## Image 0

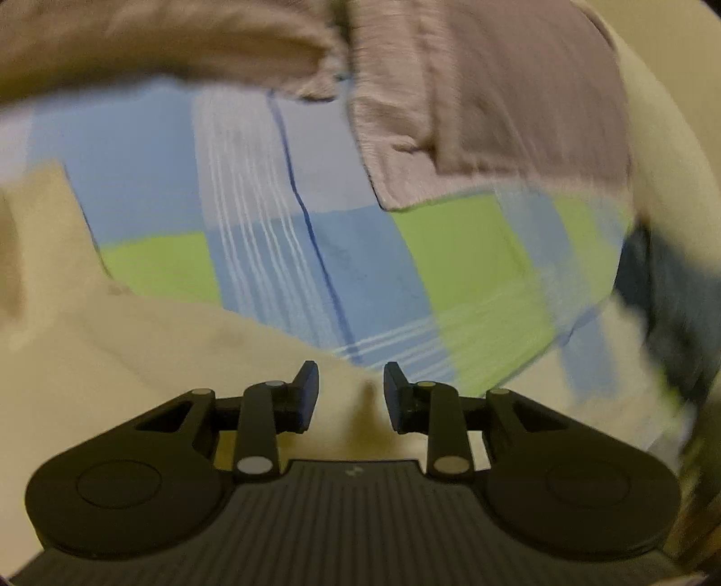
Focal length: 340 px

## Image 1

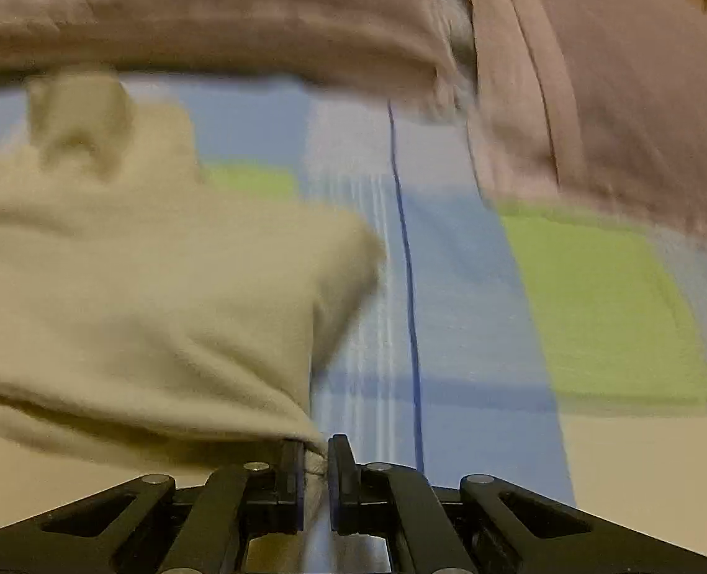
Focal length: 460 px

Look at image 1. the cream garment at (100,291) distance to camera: 15.9 centimetres
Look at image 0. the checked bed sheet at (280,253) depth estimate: 20.2 centimetres
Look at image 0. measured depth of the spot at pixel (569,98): 38.1 centimetres
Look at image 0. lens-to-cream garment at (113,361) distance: 14.3 centimetres
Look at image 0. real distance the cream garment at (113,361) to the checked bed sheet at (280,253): 11.9 centimetres
